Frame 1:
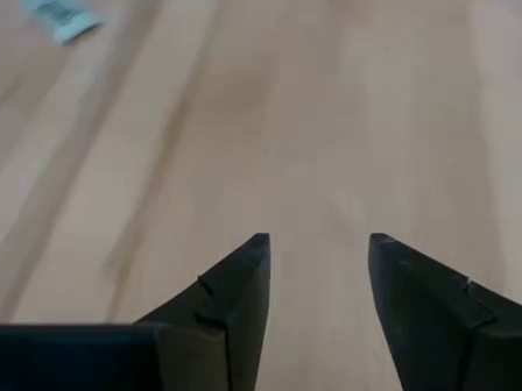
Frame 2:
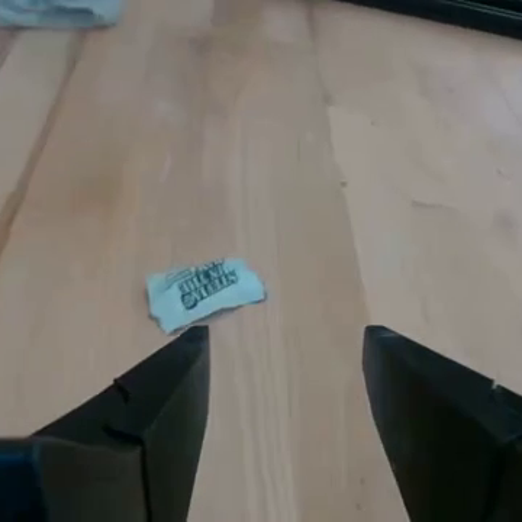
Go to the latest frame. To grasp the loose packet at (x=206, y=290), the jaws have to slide left.
